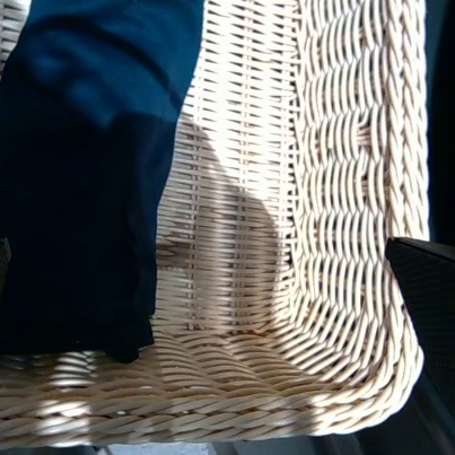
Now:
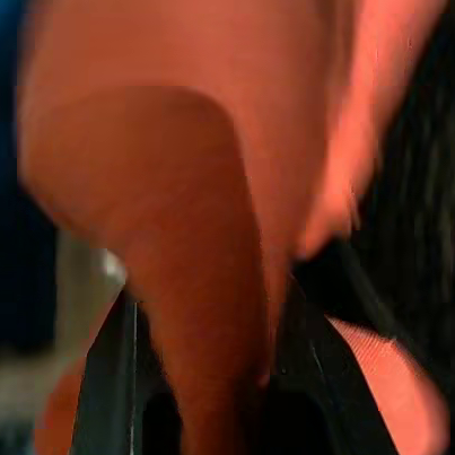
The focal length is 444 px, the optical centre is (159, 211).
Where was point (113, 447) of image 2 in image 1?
on the gripper
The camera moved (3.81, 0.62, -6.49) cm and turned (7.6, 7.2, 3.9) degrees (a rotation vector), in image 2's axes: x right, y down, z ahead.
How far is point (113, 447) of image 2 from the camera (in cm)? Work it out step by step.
Match in image 1: it moves with the camera, so can't triangulate
Depth ≈ 6.2 cm
